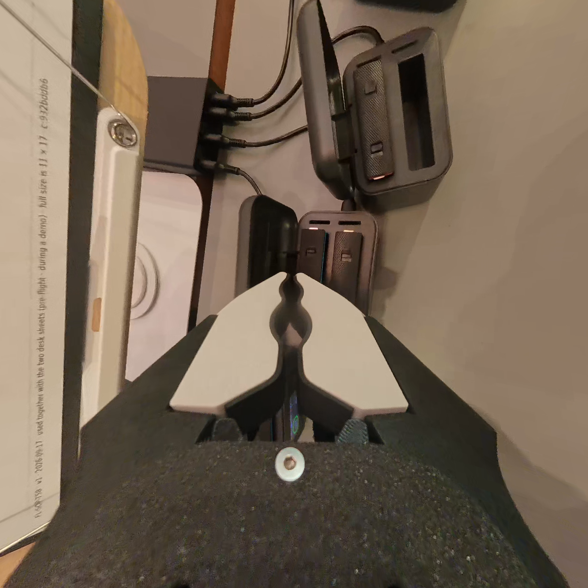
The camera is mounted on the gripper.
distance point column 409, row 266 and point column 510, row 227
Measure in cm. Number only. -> 6.1
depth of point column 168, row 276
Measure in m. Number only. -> 0.249
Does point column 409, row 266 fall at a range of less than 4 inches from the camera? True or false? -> False.
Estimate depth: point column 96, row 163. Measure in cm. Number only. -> 12.1
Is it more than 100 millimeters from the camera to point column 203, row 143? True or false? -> True.
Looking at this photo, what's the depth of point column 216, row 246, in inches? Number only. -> 9.1
